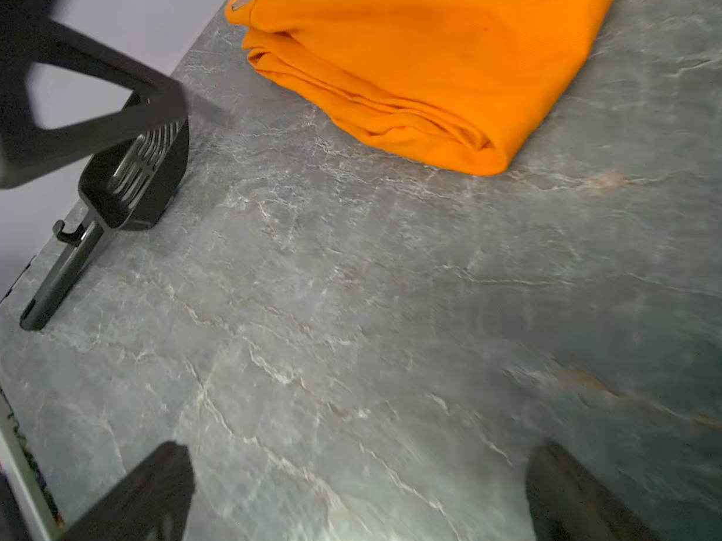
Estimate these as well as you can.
Laterally, the black slotted scoop seen at 131,177 lies away from the gripper tips by 196 millimeters left.
Along where the gripper points, the separation between its tips and the black slotted scoop seen at 131,177 is 272 millimeters.
